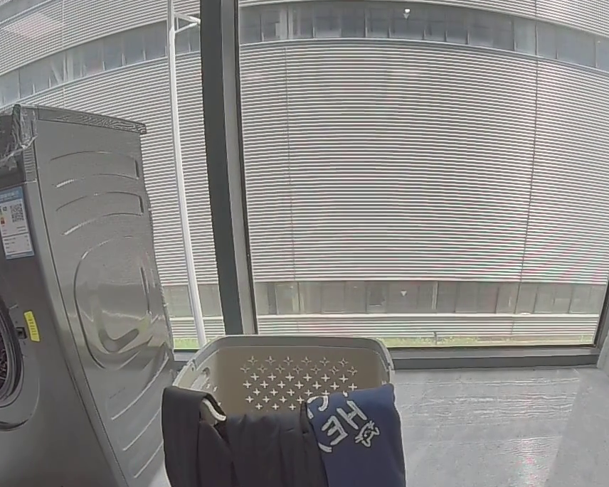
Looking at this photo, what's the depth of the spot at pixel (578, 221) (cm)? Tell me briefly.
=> In this image, the depth of the spot at pixel (578, 221) is roughly 120cm.
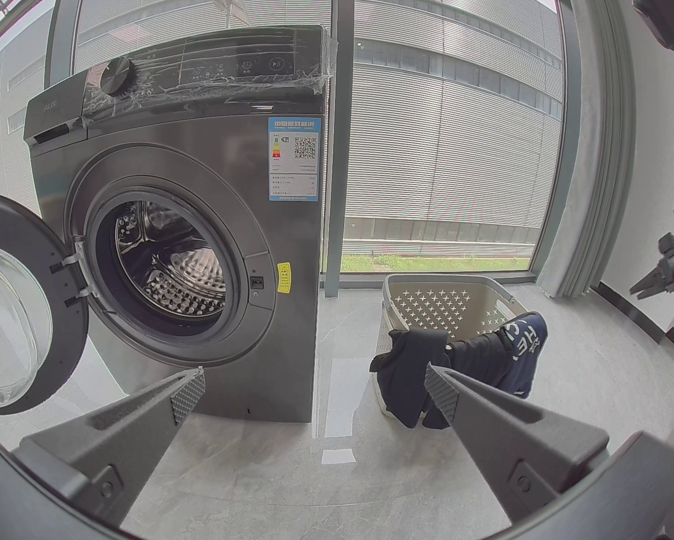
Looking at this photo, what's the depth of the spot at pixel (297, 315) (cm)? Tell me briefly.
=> In this image, the depth of the spot at pixel (297, 315) is roughly 40cm.
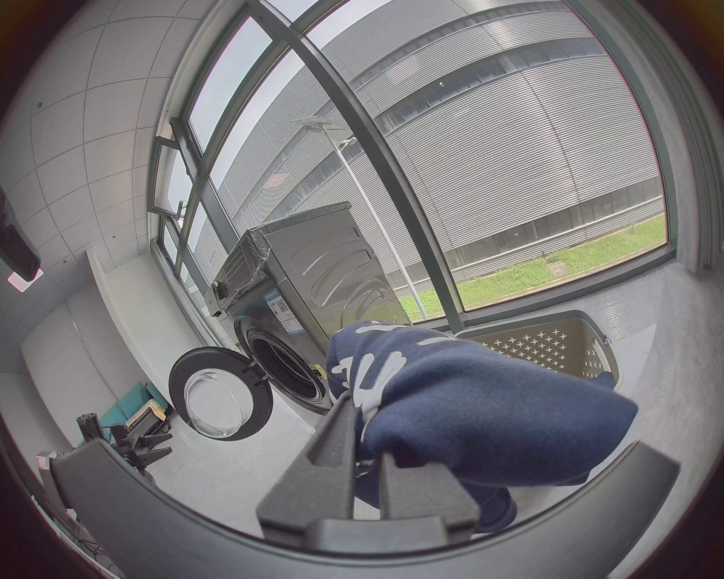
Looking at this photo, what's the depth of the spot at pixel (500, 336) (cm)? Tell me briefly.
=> In this image, the depth of the spot at pixel (500, 336) is roughly 45cm.
